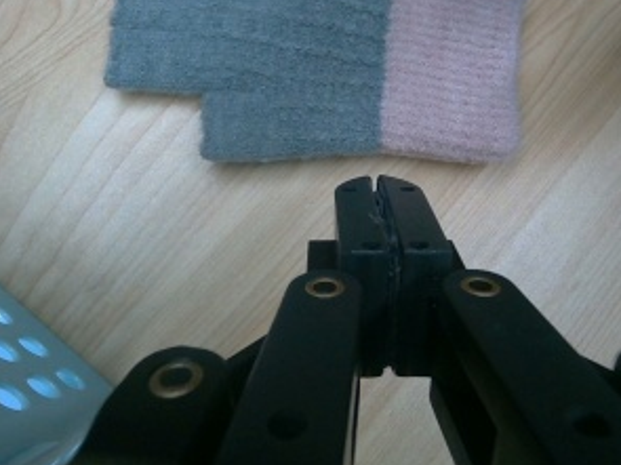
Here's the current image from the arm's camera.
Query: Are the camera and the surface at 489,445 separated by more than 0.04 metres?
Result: yes
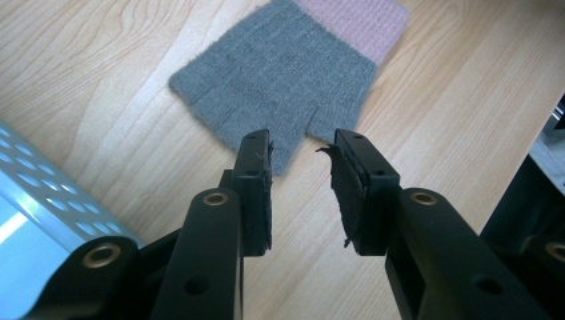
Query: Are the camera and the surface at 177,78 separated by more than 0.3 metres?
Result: no
